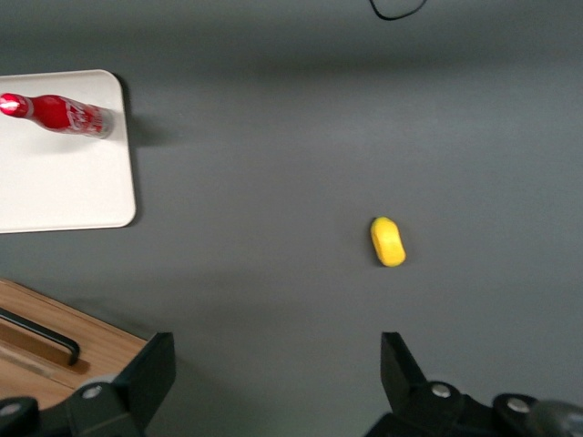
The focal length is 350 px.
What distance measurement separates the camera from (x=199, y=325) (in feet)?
2.15

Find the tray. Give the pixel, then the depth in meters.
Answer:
(64, 182), 0.619 meters

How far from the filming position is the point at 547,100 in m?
0.58

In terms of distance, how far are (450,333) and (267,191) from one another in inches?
16.79

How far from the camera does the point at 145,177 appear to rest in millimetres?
616

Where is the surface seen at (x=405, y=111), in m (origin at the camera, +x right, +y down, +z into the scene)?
(0.186, -0.182, 0.591)

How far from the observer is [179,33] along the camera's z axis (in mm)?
579

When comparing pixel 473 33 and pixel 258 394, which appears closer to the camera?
pixel 473 33

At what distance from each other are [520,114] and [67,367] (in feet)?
2.71

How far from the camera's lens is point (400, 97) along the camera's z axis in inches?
23.15

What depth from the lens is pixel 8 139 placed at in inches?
24.02

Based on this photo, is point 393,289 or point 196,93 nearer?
point 196,93

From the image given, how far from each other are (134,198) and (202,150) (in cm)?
15.0

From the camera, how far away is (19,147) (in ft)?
2.01

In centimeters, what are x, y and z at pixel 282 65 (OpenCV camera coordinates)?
(-2.1, -25.7, 58.4)

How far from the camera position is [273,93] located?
1.938 feet

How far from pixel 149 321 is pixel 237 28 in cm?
54.4

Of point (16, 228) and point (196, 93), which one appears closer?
point (196, 93)
